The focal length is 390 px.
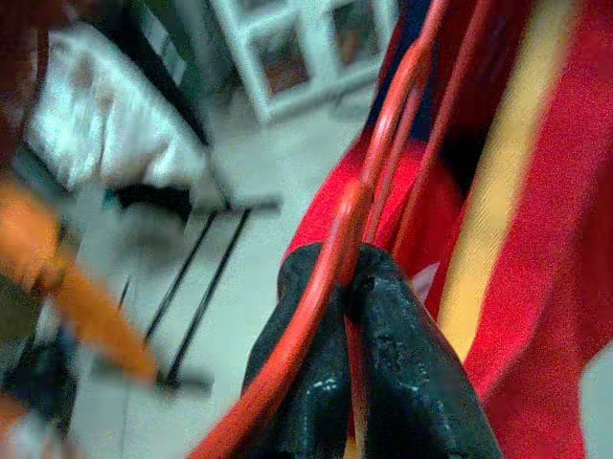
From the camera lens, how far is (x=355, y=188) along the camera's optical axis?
7.7cm

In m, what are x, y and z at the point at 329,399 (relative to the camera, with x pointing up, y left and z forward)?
(-0.026, -0.003, 0.058)

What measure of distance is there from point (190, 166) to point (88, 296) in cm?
36.7

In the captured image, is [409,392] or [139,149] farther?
[139,149]

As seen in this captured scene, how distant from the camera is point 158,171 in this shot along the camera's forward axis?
86.8 cm

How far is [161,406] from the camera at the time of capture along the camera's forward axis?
0.953 m

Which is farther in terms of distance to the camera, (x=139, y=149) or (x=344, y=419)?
(x=139, y=149)

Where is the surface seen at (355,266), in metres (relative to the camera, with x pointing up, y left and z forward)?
(-0.008, -0.010, 0.079)

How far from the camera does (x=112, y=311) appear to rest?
892 mm

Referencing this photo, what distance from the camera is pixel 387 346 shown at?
0.205ft

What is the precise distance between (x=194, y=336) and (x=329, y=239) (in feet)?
3.460

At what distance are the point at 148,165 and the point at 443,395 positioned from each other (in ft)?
2.972

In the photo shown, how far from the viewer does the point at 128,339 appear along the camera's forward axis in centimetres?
93.4

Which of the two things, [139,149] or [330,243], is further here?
[139,149]

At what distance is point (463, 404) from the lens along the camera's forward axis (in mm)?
57

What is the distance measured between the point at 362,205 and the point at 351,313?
2.2 cm

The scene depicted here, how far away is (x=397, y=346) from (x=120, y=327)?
0.988 meters

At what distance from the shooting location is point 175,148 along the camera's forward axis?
866mm

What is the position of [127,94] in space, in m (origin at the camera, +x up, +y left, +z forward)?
(0.275, 0.377, 0.806)

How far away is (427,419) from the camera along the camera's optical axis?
5.6cm

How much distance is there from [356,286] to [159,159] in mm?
873
